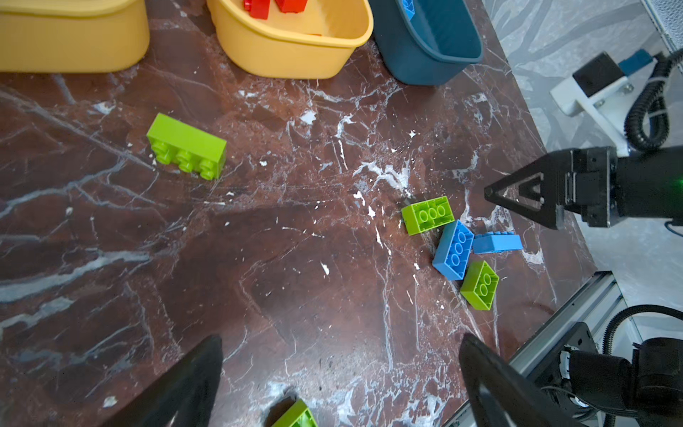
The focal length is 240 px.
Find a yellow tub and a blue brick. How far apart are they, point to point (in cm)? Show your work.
Yellow tub: at (302, 45), depth ≈ 22.1 cm
Blue brick: at (451, 257), depth ≈ 28.5 cm
Difference in the image plane ≈ 25.5 cm
Depth difference = 28.5 − 22.1 = 6.4 cm
Total distance = √(difference in the image plane² + depth difference²) = √(25.5² + 6.4²) = 26.3 cm
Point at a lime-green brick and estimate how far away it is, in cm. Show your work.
Position in the image: (480, 285)
Edge pixels: (472, 306), (487, 264)
Apparent size = √((487 − 472)² + (306 − 264)²) = 45 px
Actual size ≈ 5.5 cm
Distance from the camera = focal length × actual size ÷ apparent size = 240 × 5.5 ÷ 45 = 29.3 cm
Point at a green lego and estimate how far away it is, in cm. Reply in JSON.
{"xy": [430, 214], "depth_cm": 29.8}
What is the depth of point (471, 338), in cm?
9.0
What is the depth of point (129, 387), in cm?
15.6
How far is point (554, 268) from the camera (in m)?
0.425
